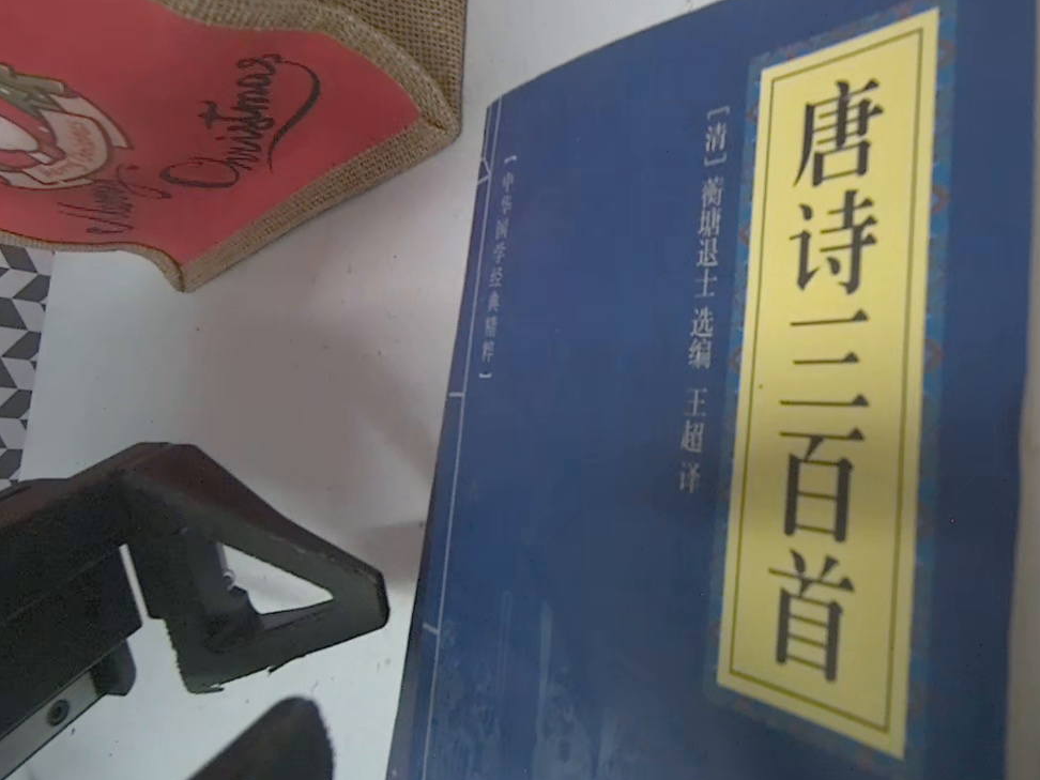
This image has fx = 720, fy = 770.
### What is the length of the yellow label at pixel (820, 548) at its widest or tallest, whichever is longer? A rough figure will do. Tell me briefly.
Somewhere around 9cm.

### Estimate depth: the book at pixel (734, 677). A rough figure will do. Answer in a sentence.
The depth is 9cm.

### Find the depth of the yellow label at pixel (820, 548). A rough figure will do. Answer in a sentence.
The depth is 9cm.

